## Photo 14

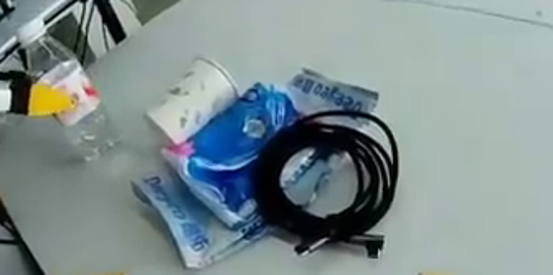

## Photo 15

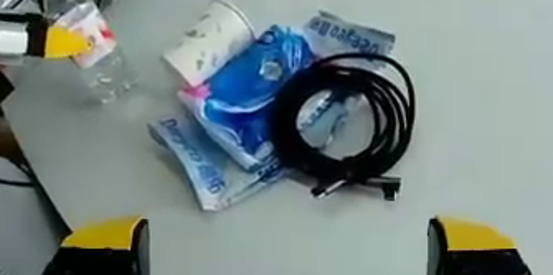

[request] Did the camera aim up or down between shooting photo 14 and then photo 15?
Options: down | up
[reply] down
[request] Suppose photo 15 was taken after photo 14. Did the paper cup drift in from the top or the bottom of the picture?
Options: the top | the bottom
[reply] the bottom
